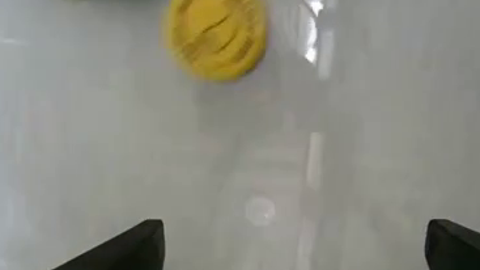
(1) Find the left/right offset of the yellow-lidded jar near (217, 25) relative to the tips of the gripper. In centimeters, please.
Solution: left by 2.8
(2) how much further forward from the gripper tips to the yellow-lidded jar near (217, 25)
In centimeters, please. Number only.
Solution: 9.7
(3) In the wrist camera's image, what's the vertical gap between the yellow-lidded jar near (217, 25) and the gripper's pointing direction (centimeters)?
Solution: up by 4.8
